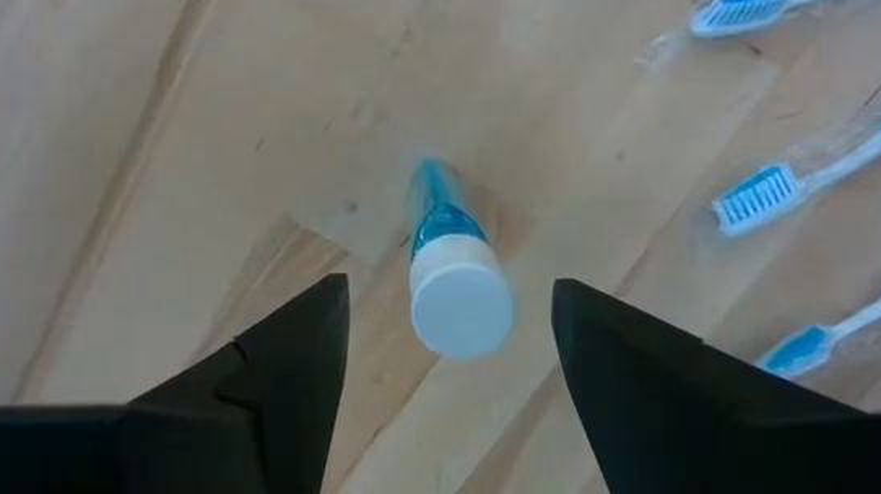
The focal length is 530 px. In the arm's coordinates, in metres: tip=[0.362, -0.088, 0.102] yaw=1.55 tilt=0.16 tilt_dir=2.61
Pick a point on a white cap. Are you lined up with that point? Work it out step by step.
White cap: at (462, 306)
Spot straight below the gripper: (453, 299)
Gap right in the picture ≈ 0.000 m
Gap up in the picture ≈ 0.002 m
Picture right, in the arm's axes = (cos(yaw), sin(yaw)) = (cos(1.55), sin(1.55)) = (0.021, 1.000)
Picture up, in the arm's axes = (-sin(yaw), cos(yaw)) = (-1.000, 0.021)
Move = gap right × picture right + gap up × picture up = 0.000 × (0.021, 1.000) + 0.002 × (-1.000, 0.021) = (-0.002, 0.000) m
New position = tip + move = (0.362, -0.088) + (-0.002, 0.000) = (0.360, -0.088) m
Distance to move = √((-0.002)² + 0.000²) = 0.002 m
Lined up (within 0.02 m)? 0.002 < 0.02, so yes
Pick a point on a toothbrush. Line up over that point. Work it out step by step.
Toothbrush: at (748, 7)
Spot straight below the gripper: (453, 299)
Gap right in the picture ≈ 0.104 m
Gap up in the picture ≈ 0.069 m
Picture right, in the arm's axes = (cos(yaw), sin(yaw)) = (cos(1.55), sin(1.55)) = (0.021, 1.000)
Picture up, in the arm's axes = (-sin(yaw), cos(yaw)) = (-1.000, 0.021)
Move = gap right × picture right + gap up × picture up = 0.104 × (0.021, 1.000) + 0.069 × (-1.000, 0.021) = (-0.067, 0.105) m
New position = tip + move = (0.362, -0.088) + (-0.067, 0.105) = (0.295, 0.017) m
Distance to move = √((-0.067)² + 0.105²) = 0.125 m
Lined up before moving (within 0.02 m)? 0.125 ≥ 0.02, so no
